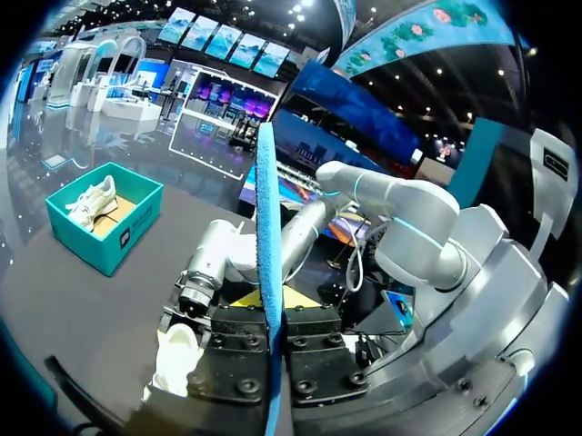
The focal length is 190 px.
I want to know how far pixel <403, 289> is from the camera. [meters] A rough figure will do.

1.2 m

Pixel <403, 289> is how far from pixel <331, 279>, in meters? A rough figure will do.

1.1 m

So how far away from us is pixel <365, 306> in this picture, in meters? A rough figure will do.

1.2 m

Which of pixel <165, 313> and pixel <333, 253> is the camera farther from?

pixel <333, 253>

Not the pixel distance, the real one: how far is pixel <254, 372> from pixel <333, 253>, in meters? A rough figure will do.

2.9 m

